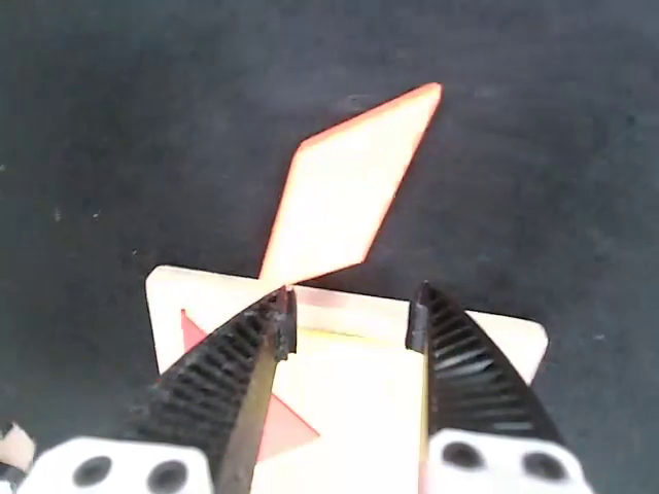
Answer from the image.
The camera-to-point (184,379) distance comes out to 0.095m.
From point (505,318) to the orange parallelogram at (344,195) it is 0.066m.
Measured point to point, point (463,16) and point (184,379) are 0.097m apart.
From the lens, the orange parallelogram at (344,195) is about 0.128m away.
